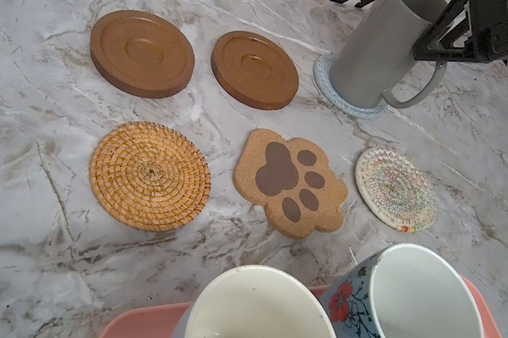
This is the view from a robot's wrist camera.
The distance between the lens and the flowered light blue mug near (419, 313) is 24 cm.
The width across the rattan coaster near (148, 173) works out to 11 cm.
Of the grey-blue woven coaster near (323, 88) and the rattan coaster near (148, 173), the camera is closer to the rattan coaster.
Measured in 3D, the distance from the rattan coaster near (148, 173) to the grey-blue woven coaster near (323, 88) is 26 cm.
